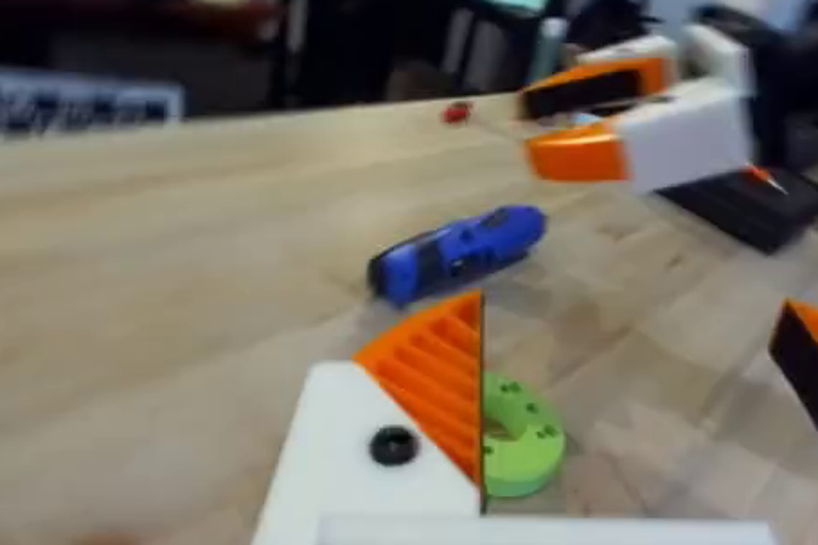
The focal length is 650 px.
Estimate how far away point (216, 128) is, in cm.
65.4
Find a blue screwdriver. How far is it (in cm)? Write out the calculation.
Location: (457, 252)
Endpoints: (448, 225), (470, 282)
Size in the image = √((470 - 448)² + (282 - 225)²) = 61 px
Physical size ≈ 5.1 cm
Depth = focal length · physical size / size in the image = 650 · 5.1 / 61 = 54.3 cm
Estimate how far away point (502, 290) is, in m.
0.553
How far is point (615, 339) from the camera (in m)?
0.542
